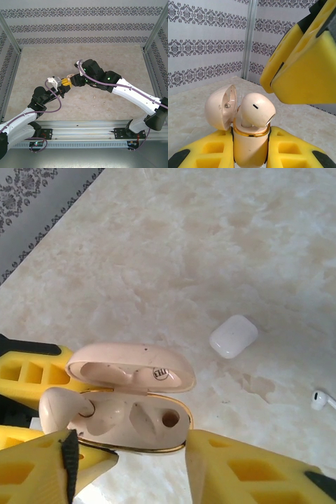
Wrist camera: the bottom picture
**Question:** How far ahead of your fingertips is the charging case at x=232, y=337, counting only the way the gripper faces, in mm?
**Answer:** 256 mm

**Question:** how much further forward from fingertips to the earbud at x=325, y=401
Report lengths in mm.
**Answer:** 177 mm

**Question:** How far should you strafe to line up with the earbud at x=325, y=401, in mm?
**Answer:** right 222 mm

